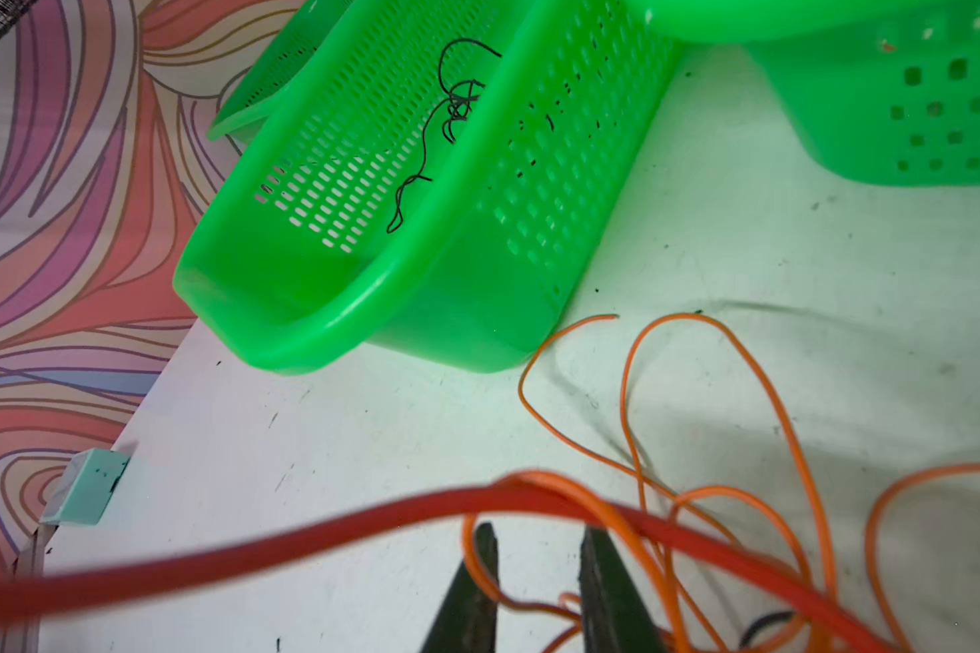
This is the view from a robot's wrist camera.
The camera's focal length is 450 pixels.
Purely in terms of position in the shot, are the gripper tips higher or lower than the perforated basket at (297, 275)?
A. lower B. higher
A
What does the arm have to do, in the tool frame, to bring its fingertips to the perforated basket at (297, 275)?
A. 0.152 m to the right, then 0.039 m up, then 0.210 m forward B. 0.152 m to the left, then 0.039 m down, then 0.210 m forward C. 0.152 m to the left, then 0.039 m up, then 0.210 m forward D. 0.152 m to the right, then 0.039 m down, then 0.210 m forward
B
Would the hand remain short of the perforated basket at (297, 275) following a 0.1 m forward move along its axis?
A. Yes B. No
A
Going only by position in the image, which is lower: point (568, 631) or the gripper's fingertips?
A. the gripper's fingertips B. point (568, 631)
B
